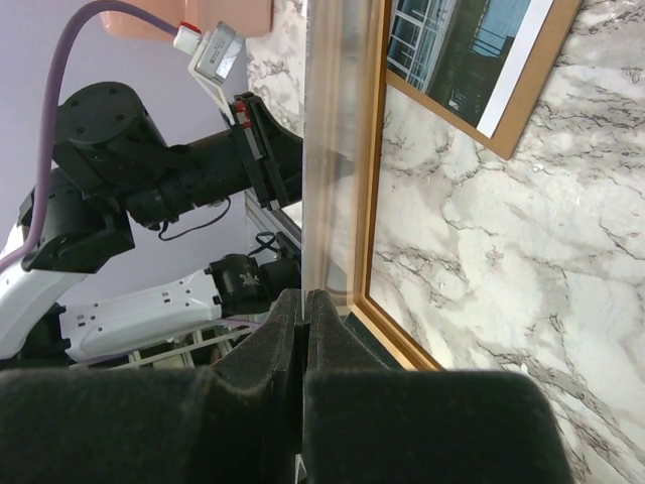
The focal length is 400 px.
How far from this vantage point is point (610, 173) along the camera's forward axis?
0.694 ft

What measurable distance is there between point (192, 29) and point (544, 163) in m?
0.284

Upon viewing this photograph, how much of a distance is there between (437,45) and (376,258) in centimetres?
22.4

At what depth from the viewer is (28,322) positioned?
402 millimetres

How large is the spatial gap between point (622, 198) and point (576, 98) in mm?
60

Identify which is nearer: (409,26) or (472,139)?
(472,139)

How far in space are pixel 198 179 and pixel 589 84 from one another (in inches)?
11.20

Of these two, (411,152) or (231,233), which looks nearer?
(411,152)

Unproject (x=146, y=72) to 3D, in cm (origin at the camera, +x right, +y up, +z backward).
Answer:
(-30.5, 29.4, -67.0)

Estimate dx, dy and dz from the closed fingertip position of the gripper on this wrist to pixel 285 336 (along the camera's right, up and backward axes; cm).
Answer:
(-0.3, -0.2, 5.4)

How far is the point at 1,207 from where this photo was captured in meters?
0.664

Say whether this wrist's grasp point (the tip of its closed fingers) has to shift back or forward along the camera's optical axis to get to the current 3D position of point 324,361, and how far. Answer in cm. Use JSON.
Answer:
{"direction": "back", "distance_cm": 7.0}

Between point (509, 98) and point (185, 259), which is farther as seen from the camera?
point (185, 259)

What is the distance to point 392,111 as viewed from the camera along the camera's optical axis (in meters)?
0.362

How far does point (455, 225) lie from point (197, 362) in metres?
2.952

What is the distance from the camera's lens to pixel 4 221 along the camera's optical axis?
0.674m

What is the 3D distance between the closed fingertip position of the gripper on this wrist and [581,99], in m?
0.190

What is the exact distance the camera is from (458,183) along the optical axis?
0.310m

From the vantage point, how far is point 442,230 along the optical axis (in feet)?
1.108

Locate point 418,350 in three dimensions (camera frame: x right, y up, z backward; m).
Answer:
(0.095, -0.108, -0.403)

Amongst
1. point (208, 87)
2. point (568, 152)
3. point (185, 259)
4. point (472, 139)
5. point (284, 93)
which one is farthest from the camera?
point (185, 259)

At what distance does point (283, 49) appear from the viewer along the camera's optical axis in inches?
21.23

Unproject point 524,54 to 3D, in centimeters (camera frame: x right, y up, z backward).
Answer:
(12.1, 11.4, -23.7)

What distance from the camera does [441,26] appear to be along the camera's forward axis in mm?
287

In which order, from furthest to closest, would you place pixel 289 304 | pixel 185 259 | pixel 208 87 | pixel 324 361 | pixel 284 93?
1. pixel 185 259
2. pixel 284 93
3. pixel 208 87
4. pixel 289 304
5. pixel 324 361

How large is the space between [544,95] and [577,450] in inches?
9.25

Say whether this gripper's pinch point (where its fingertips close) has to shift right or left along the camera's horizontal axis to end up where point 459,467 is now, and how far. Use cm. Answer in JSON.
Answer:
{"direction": "right", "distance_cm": 1.6}
